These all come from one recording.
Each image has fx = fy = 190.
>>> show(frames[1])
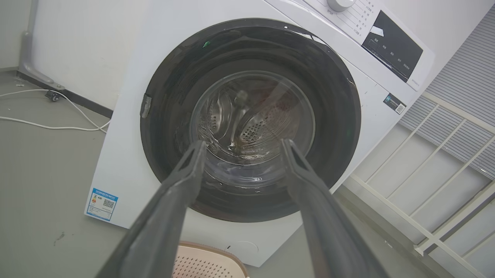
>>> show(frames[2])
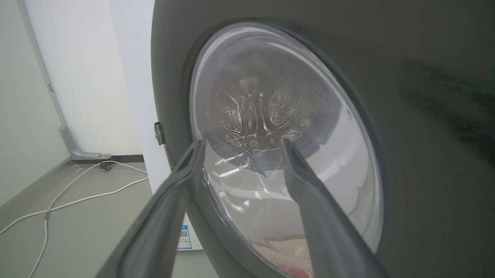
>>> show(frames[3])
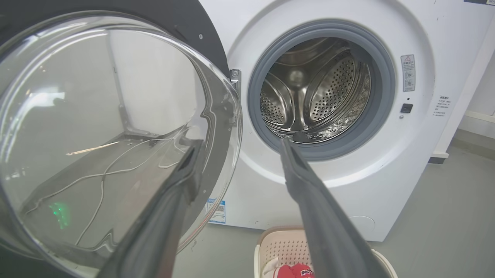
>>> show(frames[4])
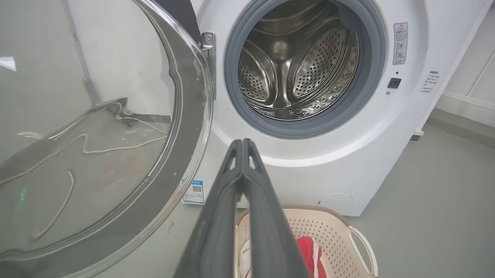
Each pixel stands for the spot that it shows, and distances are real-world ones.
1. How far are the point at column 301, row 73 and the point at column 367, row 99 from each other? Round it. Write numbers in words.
Thirty-seven centimetres
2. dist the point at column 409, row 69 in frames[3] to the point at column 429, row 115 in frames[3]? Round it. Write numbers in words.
Twelve centimetres
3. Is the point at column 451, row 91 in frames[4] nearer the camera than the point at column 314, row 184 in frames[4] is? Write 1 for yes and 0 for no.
0
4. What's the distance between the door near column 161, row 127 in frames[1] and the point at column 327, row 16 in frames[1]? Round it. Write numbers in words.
Forty-two centimetres
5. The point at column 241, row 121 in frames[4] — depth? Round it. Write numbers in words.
Forty-nine centimetres
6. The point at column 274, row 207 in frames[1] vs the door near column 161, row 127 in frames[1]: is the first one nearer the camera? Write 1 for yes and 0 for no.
0
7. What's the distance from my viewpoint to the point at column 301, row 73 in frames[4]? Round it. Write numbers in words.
Seventy-six centimetres
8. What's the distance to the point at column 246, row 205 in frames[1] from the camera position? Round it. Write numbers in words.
Fifty-one centimetres
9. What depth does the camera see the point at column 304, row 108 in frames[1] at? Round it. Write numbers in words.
Forty-five centimetres
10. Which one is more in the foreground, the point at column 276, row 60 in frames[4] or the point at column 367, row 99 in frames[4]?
The point at column 367, row 99 in frames[4]
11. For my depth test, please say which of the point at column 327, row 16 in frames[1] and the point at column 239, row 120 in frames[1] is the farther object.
The point at column 239, row 120 in frames[1]
